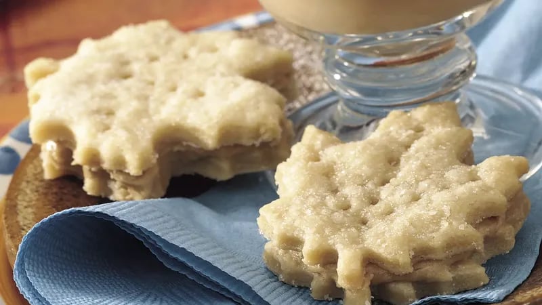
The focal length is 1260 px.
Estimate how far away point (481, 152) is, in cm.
29.7
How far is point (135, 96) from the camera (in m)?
0.304
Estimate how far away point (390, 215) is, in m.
0.254
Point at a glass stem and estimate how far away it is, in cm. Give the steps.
Position in the image: (397, 76)
Edge pixels: (332, 87), (475, 64)
Apparent size = √((475 − 332)² + (87 − 64)²) = 145 px
Physical size ≈ 3.5 cm
Depth = focal length × physical size ÷ apparent size = 1260 × 3.5 ÷ 145 = 30.4 cm
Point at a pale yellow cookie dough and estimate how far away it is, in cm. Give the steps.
Position in the image: (160, 108)
Edge pixels: (30, 118), (284, 98)
Apparent size = √((284 − 30)² + (118 − 98)²) = 255 px
Physical size ≈ 6.1 cm
Depth = focal length × physical size ÷ apparent size = 1260 × 6.1 ÷ 255 = 30.1 cm
